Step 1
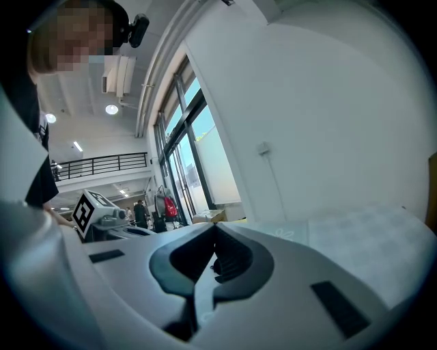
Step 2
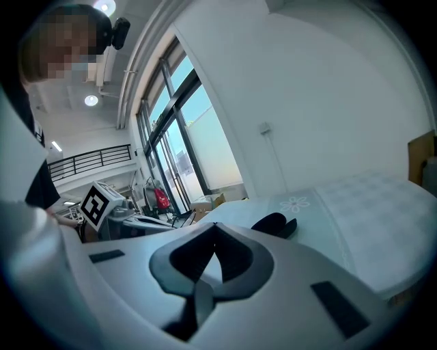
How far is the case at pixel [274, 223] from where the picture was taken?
approx. 0.34 metres
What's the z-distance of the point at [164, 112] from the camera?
approx. 1.85 metres
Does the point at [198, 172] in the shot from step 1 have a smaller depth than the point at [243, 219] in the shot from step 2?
no
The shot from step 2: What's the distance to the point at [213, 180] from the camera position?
approx. 1.71 metres
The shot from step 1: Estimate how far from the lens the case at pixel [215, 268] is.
approx. 0.30 metres
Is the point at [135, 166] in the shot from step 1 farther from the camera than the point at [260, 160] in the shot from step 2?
yes
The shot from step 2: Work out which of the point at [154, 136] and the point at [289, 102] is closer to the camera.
the point at [289, 102]
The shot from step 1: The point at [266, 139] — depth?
approx. 0.74 metres
